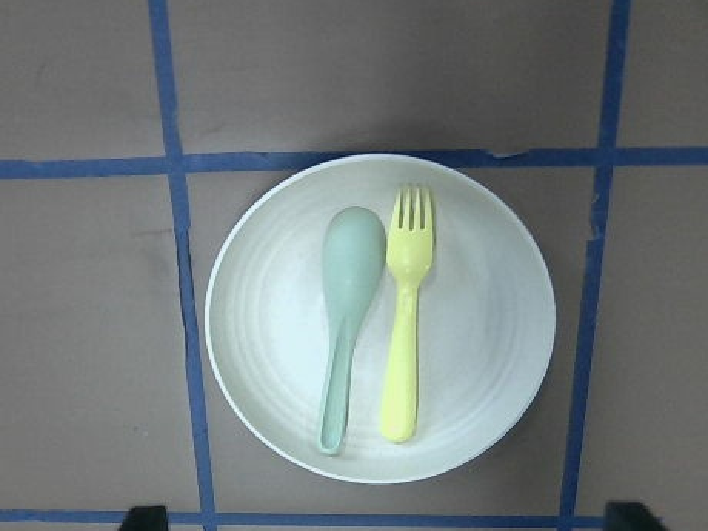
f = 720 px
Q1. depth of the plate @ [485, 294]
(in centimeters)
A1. 43.0

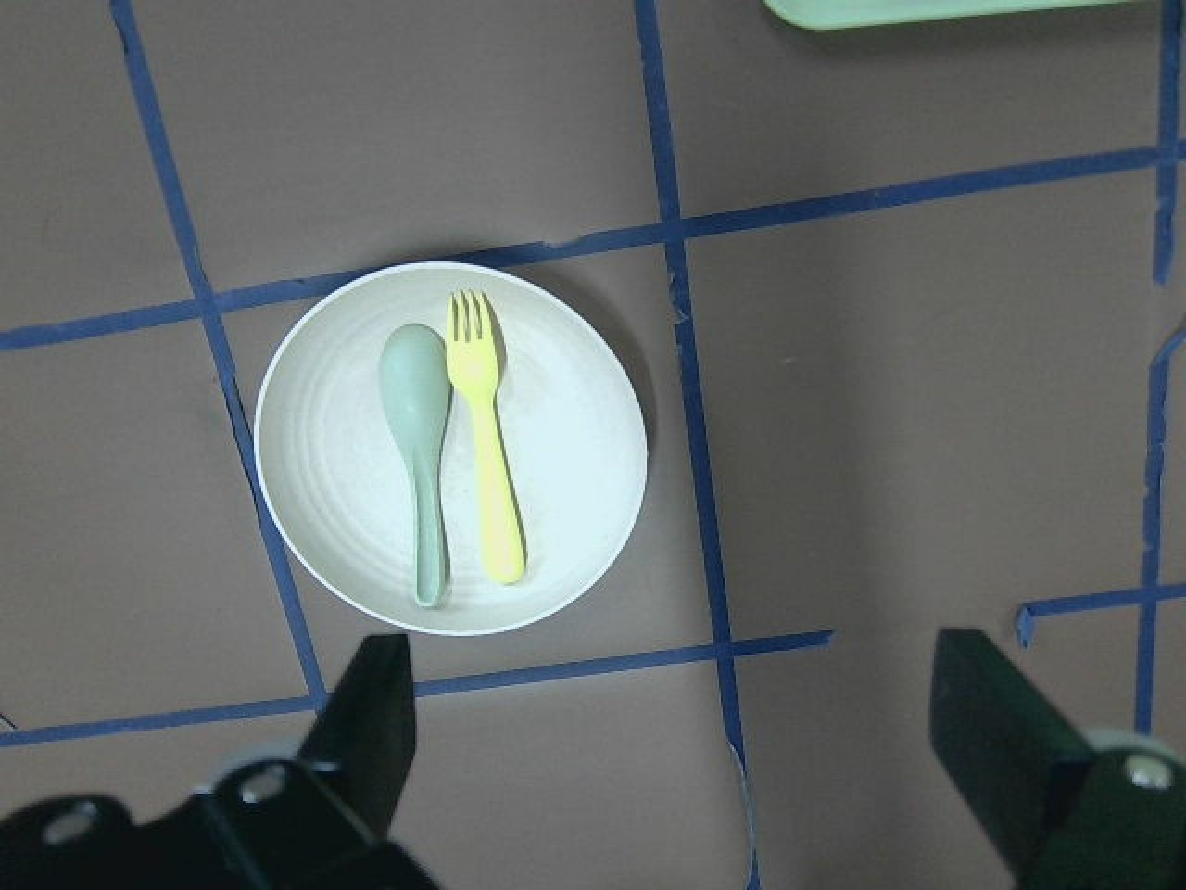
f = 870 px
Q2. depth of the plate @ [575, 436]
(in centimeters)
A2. 46.2

